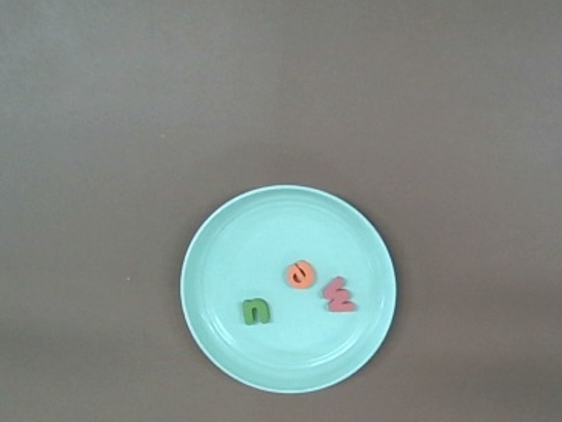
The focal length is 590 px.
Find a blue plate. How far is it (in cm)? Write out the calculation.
Pixel: (289, 344)
Opposite edges: (180, 288), (394, 288)
Size in pixels = 394 − 180 = 214 px
Real size ≈ 19.7 cm
Depth = focal length × real size ÷ size in pixels = 590 × 19.7 ÷ 214 = 54.3 cm
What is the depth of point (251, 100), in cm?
53.1
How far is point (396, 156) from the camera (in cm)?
54.5
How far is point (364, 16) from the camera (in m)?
0.518
